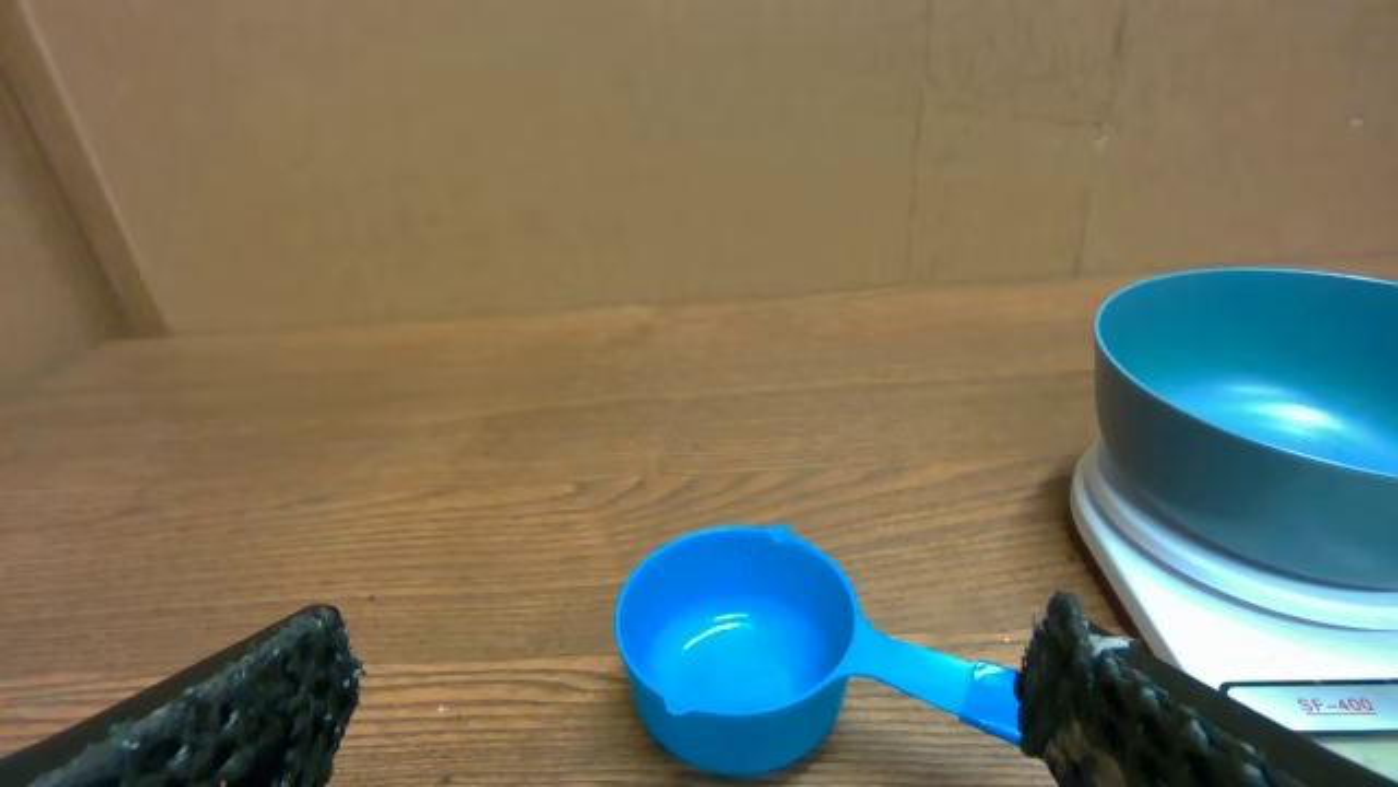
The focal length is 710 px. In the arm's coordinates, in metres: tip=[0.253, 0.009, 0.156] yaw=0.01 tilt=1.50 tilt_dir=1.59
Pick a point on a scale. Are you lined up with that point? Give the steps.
Scale: at (1283, 637)
Where the gripper would land, going straight down: below the picture
Offset right in the picture ≈ 0.206 m
Offset up in the picture ≈ 0.115 m
Picture right, in the arm's axes = (cos(yaw), sin(yaw)) = (cos(0.01), sin(0.01)) = (1.000, 0.010)
Picture up, in the arm's axes = (-sin(yaw), cos(yaw)) = (-0.010, 1.000)
Move = offset right × picture right + offset up × picture up = 0.206 × (1.000, 0.010) + 0.115 × (-0.010, 1.000) = (0.205, 0.117) m
Target = tip + move = (0.253, 0.009) + (0.205, 0.117) = (0.458, 0.126) m
Distance to move = √(0.205² + 0.117²) = 0.236 m
Lined up (within 0.02 m)? 0.236 ≥ 0.02, so no
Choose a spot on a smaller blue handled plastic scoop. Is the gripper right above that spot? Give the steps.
Smaller blue handled plastic scoop: at (745, 632)
Where the gripper would land, going straight down: below the picture
Offset right in the picture ≈ 0.009 m
Offset up in the picture ≈ 0.141 m
Picture right, in the arm's axes = (cos(yaw), sin(yaw)) = (cos(0.01), sin(0.01)) = (1.000, 0.010)
Picture up, in the arm's axes = (-sin(yaw), cos(yaw)) = (-0.010, 1.000)
Move = offset right × picture right + offset up × picture up = 0.009 × (1.000, 0.010) + 0.141 × (-0.010, 1.000) = (0.008, 0.141) m
Target = tip + move = (0.253, 0.009) + (0.008, 0.141) = (0.261, 0.150) m
Distance to move = √(0.008² + 0.141²) = 0.141 m
Lined up (within 0.02 m)? 0.141 ≥ 0.02, so no
